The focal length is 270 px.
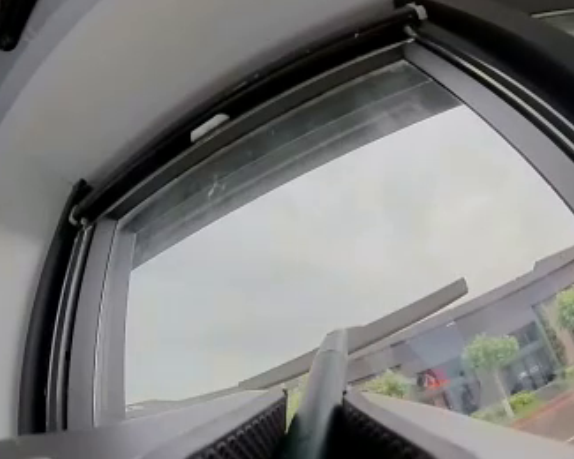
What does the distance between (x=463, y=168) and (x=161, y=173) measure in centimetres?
57.9

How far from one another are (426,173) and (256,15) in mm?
432

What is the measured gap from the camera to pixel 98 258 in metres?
0.548

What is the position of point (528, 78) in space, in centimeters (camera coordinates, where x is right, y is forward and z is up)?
(26.3, 21.2, 18.2)

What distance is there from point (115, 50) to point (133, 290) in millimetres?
479

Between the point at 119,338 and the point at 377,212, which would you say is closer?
the point at 377,212

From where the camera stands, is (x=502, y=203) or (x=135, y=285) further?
(x=135, y=285)

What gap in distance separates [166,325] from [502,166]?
57.6cm

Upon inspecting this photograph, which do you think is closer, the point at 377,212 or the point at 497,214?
the point at 497,214

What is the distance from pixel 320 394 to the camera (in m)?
0.098

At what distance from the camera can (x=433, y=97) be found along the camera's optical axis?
386 millimetres

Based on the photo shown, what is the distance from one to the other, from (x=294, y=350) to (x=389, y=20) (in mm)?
535

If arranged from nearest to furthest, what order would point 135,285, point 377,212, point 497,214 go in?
point 497,214 → point 377,212 → point 135,285

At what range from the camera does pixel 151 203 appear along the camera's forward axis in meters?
0.627

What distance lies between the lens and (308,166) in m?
0.443

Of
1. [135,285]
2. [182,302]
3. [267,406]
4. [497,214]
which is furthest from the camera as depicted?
[135,285]

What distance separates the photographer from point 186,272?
1.547 ft

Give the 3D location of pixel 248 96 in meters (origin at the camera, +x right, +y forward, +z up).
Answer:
(-0.069, 0.443, 0.228)

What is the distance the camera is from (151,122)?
577 mm

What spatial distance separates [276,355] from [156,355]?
0.245m

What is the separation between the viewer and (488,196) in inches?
10.89

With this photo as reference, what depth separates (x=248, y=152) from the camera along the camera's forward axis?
0.533m

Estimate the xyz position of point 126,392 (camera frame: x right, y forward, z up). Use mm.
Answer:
(-311, 415, -294)
